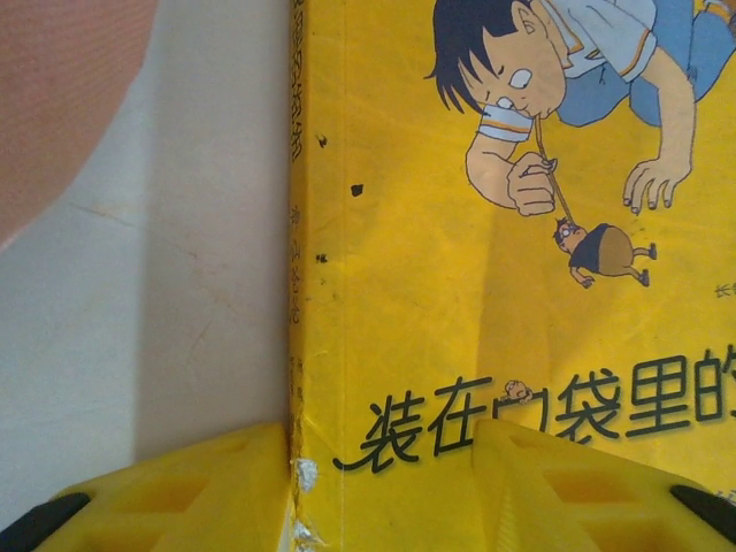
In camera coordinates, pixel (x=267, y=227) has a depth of 0.091 metres.
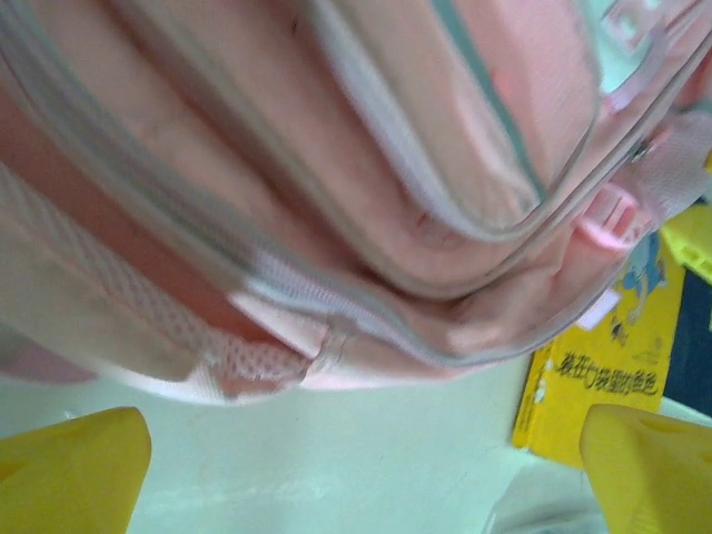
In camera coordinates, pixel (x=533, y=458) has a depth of 0.269 metres.
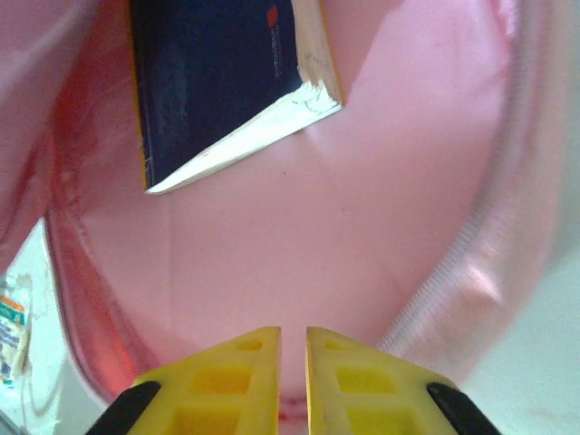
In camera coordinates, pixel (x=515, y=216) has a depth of 0.145 metres.
